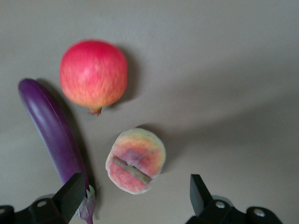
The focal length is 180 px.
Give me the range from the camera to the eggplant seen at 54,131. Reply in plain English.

The z-distance from the camera to the eggplant seen at 54,131 is 23.7 cm.

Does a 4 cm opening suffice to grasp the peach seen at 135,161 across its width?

nope

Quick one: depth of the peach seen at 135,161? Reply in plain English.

The camera is separated from the peach seen at 135,161 by 20.5 cm.

